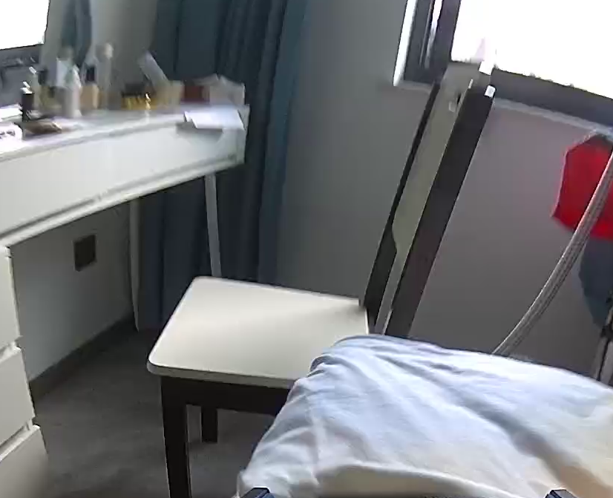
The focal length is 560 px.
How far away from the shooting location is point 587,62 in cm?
140.4

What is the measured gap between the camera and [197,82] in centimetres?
148.8

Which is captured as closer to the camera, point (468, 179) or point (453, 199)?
point (453, 199)

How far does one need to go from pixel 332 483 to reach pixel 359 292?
1448 mm

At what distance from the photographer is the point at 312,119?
1677 millimetres

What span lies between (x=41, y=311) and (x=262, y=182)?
73.7cm

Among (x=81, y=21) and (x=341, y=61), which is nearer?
(x=81, y=21)

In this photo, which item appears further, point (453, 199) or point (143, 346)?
point (143, 346)

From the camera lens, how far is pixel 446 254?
5.290ft

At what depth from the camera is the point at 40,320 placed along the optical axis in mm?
1431

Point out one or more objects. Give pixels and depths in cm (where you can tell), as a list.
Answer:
- pale blue-white duvet (444, 398): 42.7 cm
- cream-white garment (592, 487)
- white chair (258, 332): 103.2 cm

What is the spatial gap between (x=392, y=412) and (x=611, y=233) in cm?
83.1

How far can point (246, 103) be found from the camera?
1.61m

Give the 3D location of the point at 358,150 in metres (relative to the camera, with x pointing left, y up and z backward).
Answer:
(-0.148, 0.297, -1.647)

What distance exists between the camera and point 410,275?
86.7 centimetres

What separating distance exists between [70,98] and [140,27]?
0.48 metres

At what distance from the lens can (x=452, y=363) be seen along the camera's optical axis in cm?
49.1

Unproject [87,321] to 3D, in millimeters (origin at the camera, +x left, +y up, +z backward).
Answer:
(687, -195, -1637)
